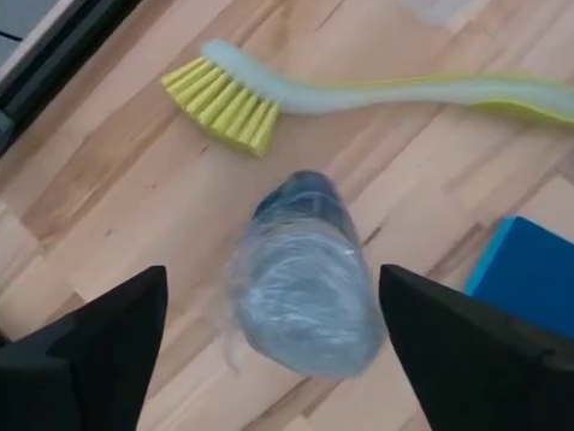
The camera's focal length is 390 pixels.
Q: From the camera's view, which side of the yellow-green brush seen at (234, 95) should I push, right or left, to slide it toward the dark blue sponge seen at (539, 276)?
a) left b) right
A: a
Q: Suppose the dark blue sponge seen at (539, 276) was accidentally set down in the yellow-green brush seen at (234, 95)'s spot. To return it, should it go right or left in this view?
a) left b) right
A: b
